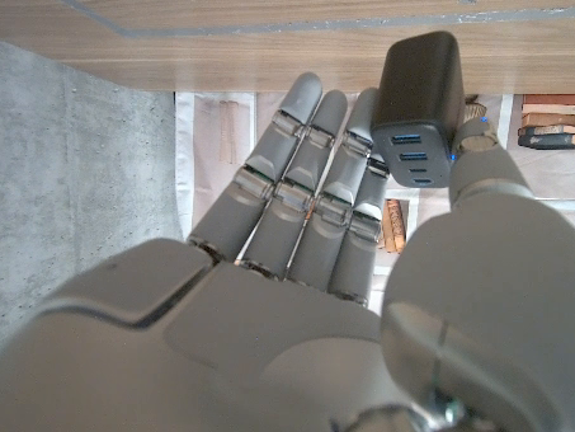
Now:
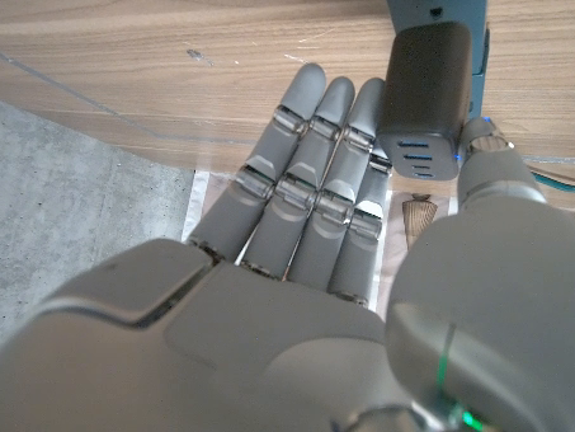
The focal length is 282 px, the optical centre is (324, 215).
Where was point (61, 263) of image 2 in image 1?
[33, 226]
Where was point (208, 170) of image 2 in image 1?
[192, 91]
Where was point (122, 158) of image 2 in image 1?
[76, 80]
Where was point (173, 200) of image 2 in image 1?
[153, 134]
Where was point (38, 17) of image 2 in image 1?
out of view
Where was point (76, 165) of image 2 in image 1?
[14, 93]
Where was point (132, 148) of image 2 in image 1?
[87, 62]
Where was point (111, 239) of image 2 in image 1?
[88, 190]
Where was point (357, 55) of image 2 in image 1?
out of view
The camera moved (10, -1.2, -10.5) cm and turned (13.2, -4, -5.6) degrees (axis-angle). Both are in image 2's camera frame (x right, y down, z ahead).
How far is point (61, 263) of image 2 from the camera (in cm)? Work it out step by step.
Match in image 1: (33, 226)
Lens distortion: small
Without the rotation = (33, 226) rotated by (-13.2, 4, 5.6) degrees = (62, 263)
Shift in x = 62 - 61 = 1 px, too small to triangulate
Depth by eye ~ 60.3 cm
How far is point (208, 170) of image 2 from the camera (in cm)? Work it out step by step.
Match in image 1: (192, 91)
Lens distortion: small, but non-square pixels can throw off triangulation
Depth by eye ~ 79.2 cm
